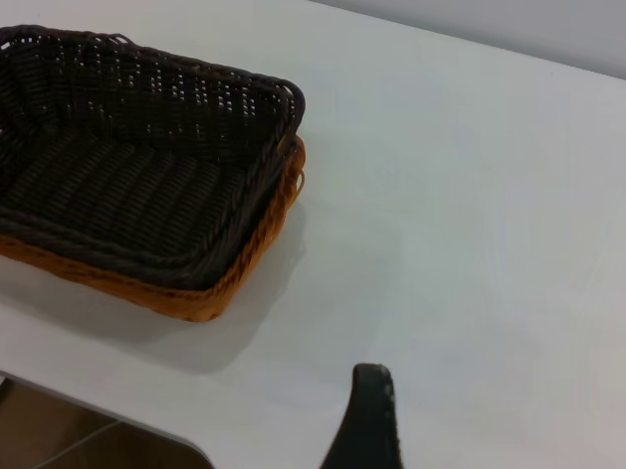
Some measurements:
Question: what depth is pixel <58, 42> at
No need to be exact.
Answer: 57 cm

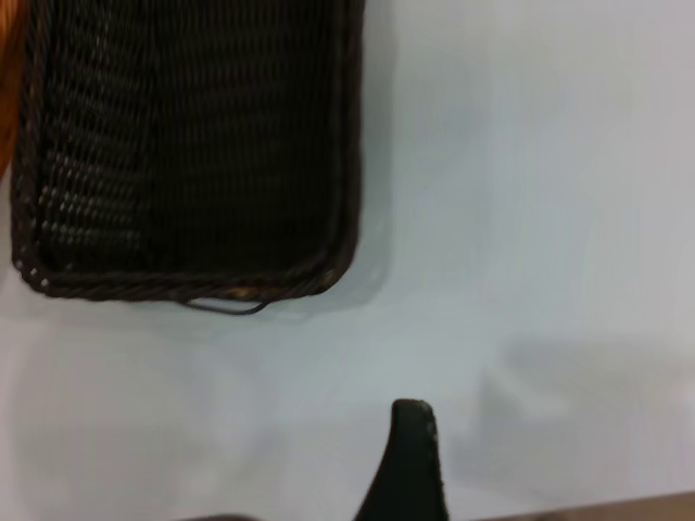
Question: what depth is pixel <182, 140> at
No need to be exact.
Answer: 47 cm

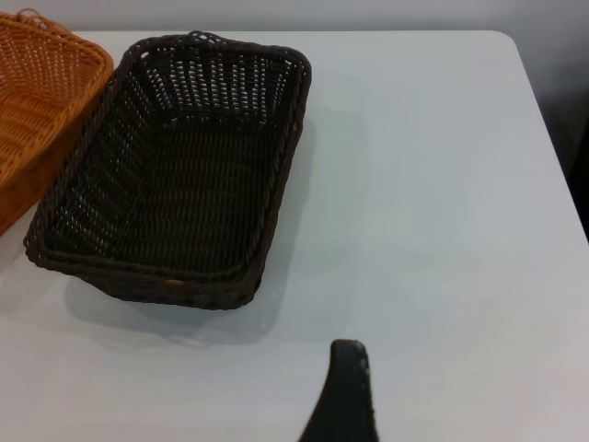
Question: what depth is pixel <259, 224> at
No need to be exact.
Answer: 46 cm

